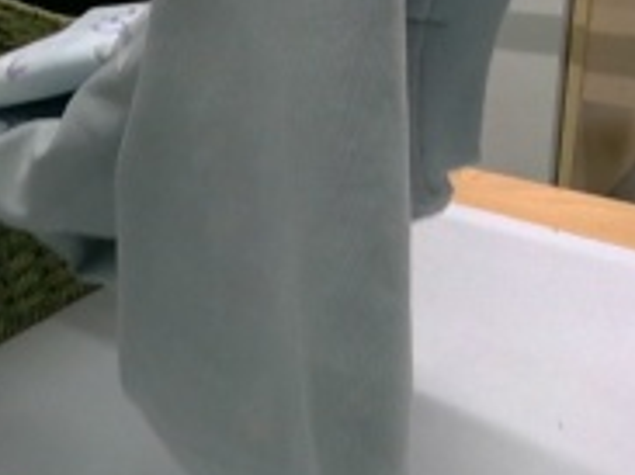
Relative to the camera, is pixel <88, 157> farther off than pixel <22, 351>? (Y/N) N
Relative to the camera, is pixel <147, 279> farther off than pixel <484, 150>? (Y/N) N
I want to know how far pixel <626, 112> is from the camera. 5.6ft
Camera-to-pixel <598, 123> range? 5.2ft
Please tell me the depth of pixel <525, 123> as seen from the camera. 4.9ft
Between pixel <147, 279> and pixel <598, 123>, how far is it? 5.1ft
